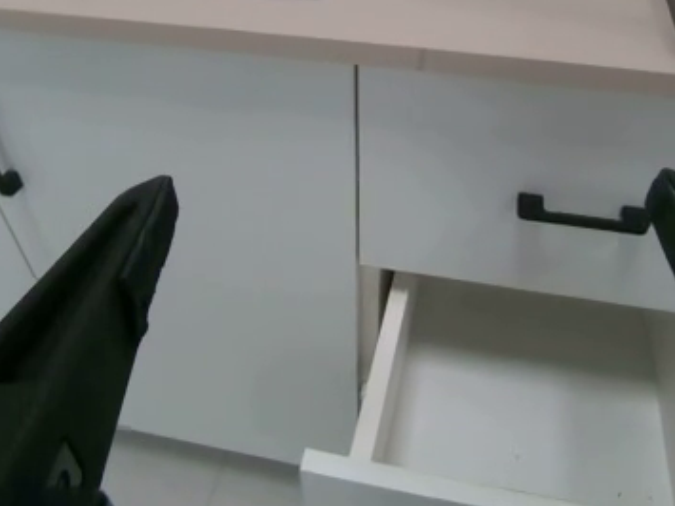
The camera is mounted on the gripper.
(1) Determine the distance from pixel [620, 198] to pixel [424, 105]. (in m)
Solution: That's roughly 0.17 m.
(2) Which one is more distant from the lens: pixel [261, 356] or pixel [314, 19]?
Solution: Pixel [261, 356] is more distant.
(3) Quick one: how much further out is pixel [520, 436] than pixel [424, 105] in m?
Solution: About 0.19 m.
(4) How far away does pixel [620, 198] sit from the point where this was shot in m?
Solution: Depth: 0.48 m.
(5) What's the distance to pixel [96, 73] from the camera position in m?
Solution: Around 0.51 m.
(6) Estimate how far from the lens pixel [529, 2] is. (in m)
Solution: Approximately 0.47 m.
(7) What's the distance between pixel [520, 436] and pixel [529, 2] in m?
Solution: roughly 0.43 m
